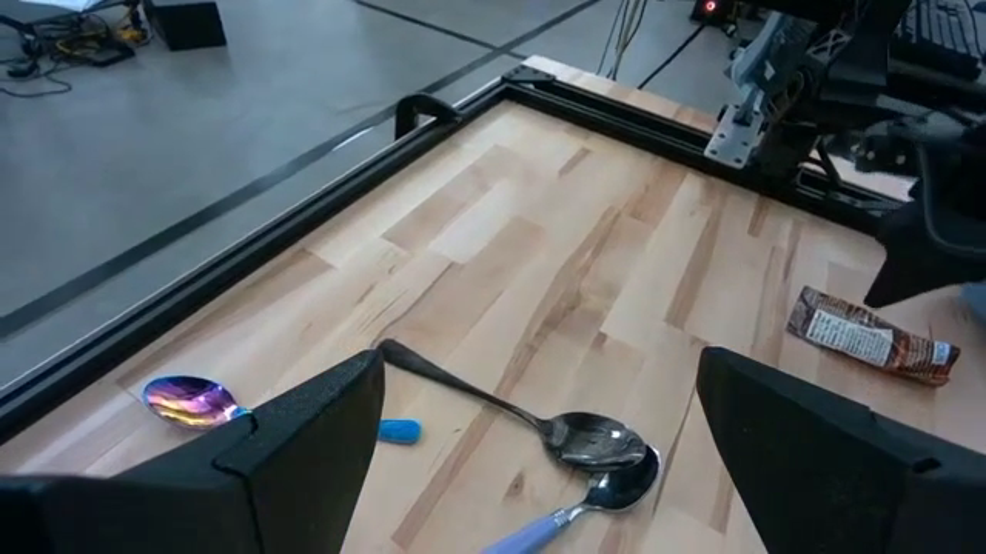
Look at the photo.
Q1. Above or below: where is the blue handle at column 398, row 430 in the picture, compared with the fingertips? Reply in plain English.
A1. In the picture, the blue handle at column 398, row 430 is below the fingertips.

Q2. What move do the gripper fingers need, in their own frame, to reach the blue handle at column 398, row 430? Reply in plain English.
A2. The three-part move needed to put the fingertips on the blue handle at column 398, row 430 is 7.7 cm to the left, 15.1 cm down and 18.1 cm forward.

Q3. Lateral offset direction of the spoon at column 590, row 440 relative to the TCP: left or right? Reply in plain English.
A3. To bring the tool in line with the spoon at column 590, row 440, nudge it right.

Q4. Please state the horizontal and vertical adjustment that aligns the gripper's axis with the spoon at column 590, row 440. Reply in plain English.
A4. To center the spoon at column 590, row 440 on the tool axis, the gripper moves 5.0 cm to the right and 15.4 cm down.

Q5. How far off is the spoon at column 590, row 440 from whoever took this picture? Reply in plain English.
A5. Judging by eye, the spoon at column 590, row 440 is 32.6 cm from the camera.

